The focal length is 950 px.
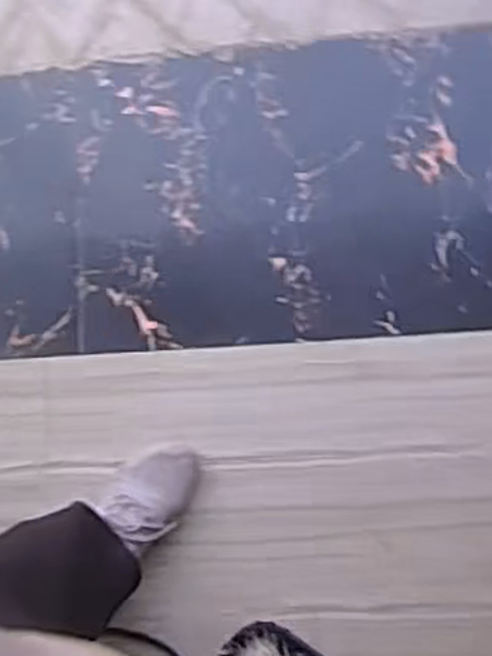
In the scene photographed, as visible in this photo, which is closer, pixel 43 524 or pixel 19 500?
pixel 43 524

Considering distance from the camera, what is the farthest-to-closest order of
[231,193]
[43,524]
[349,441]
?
[231,193], [349,441], [43,524]

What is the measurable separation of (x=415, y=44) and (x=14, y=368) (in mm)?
663

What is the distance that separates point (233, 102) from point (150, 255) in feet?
0.755

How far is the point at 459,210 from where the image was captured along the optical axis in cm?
122.8

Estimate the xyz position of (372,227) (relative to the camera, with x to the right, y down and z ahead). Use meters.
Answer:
(0.163, -0.128, 1.230)

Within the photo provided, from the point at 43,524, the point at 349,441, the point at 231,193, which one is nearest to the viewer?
the point at 43,524

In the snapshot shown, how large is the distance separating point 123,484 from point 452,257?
0.505 metres

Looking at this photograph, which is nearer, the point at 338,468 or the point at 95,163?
the point at 338,468

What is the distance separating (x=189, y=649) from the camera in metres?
1.119

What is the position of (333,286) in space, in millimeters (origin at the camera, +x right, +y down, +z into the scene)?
(112, -52, 1221)

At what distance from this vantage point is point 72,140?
1270 mm

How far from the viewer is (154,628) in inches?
43.54

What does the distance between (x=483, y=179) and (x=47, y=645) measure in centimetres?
95.8

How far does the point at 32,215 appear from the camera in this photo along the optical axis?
124.8cm

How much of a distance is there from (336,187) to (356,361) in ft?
0.772

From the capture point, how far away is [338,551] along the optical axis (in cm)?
113.8

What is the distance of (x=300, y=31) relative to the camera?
1295 mm

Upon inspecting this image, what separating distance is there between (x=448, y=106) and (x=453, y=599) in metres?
0.629

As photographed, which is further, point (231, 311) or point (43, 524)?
point (231, 311)

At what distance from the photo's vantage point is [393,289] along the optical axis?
120.7 cm

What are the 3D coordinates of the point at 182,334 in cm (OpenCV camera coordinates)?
(-8.2, 0.9, 123.5)

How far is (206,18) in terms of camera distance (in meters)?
1.320
